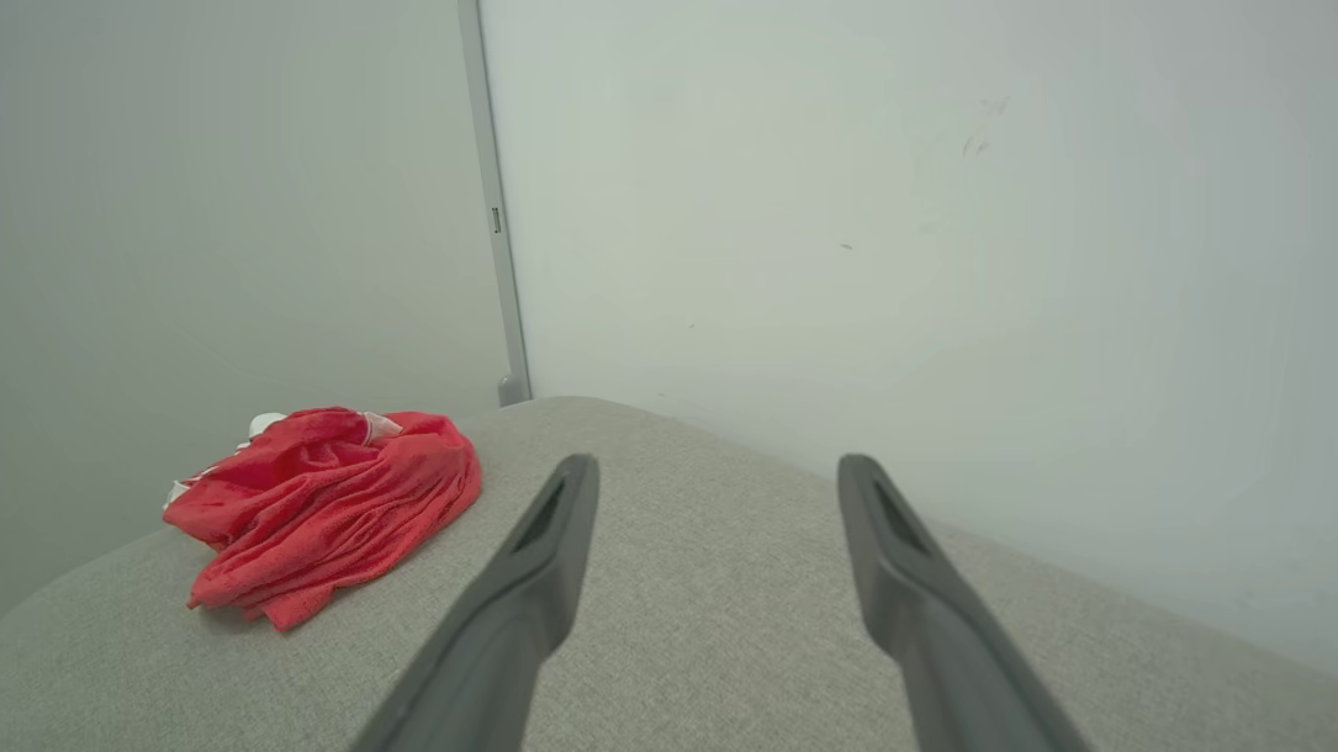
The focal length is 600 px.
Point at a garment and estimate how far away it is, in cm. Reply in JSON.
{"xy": [311, 509], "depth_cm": 35.2}
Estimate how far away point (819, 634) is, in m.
0.32
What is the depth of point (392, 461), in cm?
38.2
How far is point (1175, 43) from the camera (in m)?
0.38
